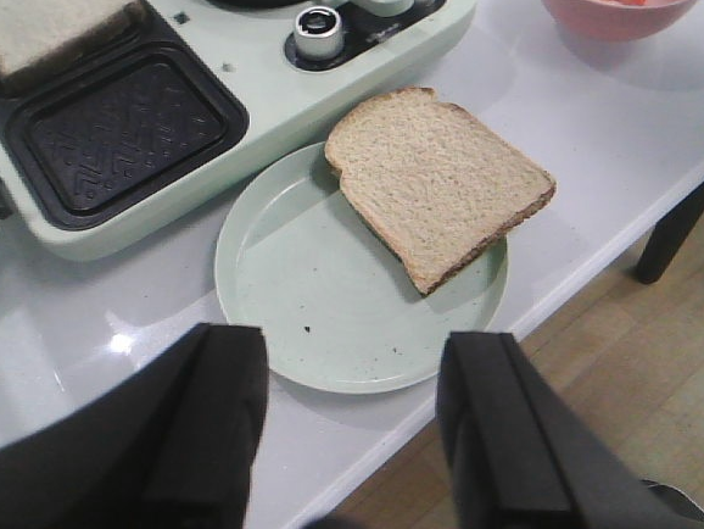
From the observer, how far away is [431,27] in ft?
1.378

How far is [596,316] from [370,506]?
56.3cm

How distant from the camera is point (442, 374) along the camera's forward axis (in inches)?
4.53

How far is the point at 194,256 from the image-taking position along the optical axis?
0.406 metres

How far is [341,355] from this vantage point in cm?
36.1

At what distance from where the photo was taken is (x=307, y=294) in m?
0.383

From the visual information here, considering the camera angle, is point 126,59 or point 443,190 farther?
point 126,59

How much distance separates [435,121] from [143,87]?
0.204 m

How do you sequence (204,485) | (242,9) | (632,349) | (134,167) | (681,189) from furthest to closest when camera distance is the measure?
(632,349)
(242,9)
(681,189)
(134,167)
(204,485)

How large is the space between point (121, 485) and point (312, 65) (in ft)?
1.210

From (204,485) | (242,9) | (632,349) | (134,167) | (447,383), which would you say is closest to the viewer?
(204,485)

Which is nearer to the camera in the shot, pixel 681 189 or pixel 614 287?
pixel 681 189

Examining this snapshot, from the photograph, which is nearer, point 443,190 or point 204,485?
point 204,485

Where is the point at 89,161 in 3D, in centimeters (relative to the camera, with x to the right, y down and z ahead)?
(-16.7, -6.5, 38.0)

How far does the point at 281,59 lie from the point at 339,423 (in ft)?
0.805

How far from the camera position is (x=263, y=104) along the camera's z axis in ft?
1.283

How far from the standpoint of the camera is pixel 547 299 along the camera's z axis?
38.0cm

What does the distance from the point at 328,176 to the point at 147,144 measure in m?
0.123

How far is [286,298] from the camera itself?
38.2cm

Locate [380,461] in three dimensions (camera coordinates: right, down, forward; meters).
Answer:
(0.016, 0.109, 0.340)

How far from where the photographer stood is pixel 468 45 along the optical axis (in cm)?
49.1

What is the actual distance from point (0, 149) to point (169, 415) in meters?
0.370

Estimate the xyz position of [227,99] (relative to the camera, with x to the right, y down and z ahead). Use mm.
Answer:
(-83, -110, 395)
